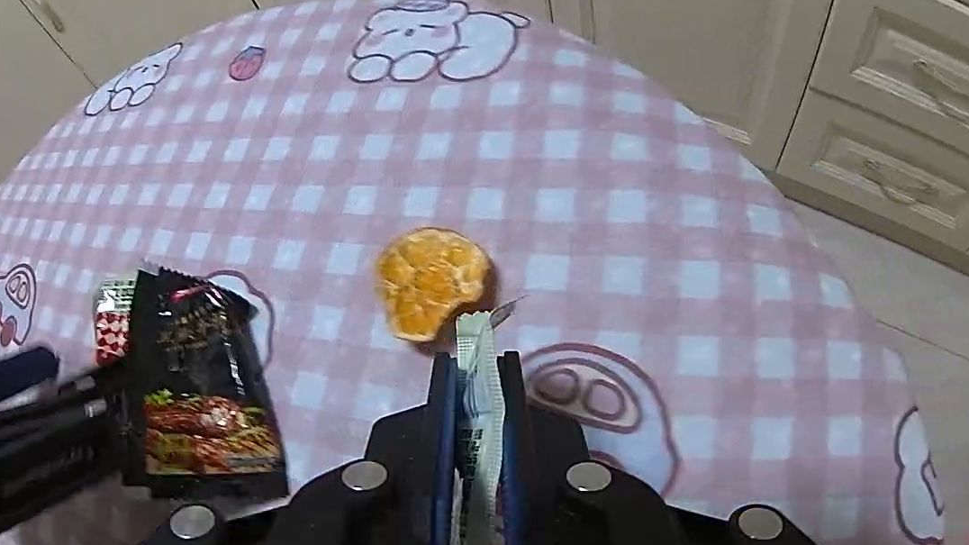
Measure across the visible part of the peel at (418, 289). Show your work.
Physical size ≈ 3.6 cm
Endpoints: (384, 312), (481, 248)
Size in the image = √((481 − 384)² + (312 − 248)²) = 116 px
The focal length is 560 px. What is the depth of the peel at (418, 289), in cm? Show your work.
Distance = focal length × physical size / size in the image = 560 × 3.6 / 116 = 17.4 cm
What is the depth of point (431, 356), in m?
0.170
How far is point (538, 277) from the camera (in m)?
0.175
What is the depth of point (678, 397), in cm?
14.7
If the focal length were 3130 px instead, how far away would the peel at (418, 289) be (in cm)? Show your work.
Distance = focal length × physical size / size in the image = 3130 × 3.6 / 116 = 97.1 cm
